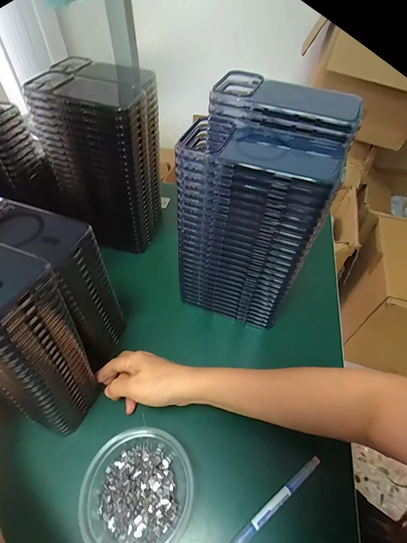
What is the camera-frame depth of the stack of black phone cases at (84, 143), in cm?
50.6
